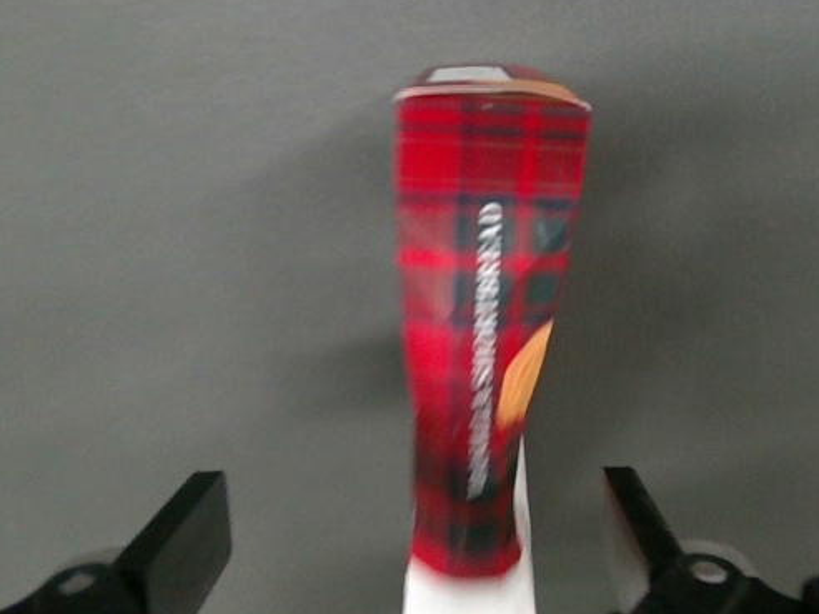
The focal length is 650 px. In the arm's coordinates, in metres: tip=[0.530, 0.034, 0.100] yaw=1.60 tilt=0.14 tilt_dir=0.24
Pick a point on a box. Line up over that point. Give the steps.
Box: pixel (483, 340)
Spot straight below the gripper: (409, 469)
Offset right in the picture ≈ 0.018 m
Offset up in the picture ≈ 0.037 m
Picture right, in the arm's axes = (cos(yaw), sin(yaw)) = (cos(1.60), sin(1.60)) = (-0.029, 1.000)
Picture up, in the arm's axes = (-sin(yaw), cos(yaw)) = (-1.000, -0.029)
Move = offset right · picture right + offset up · picture up = 0.018 · (-0.029, 1.000) + 0.037 · (-1.000, -0.029) = (-0.038, 0.017) m
Target = tip + move = (0.530, 0.034) + (-0.038, 0.017) = (0.492, 0.051) m
Distance to move = √((-0.038)² + 0.017²) = 0.042 m
Lined up to begin with (within 0.02 m)? 0.042 ≥ 0.02, so no
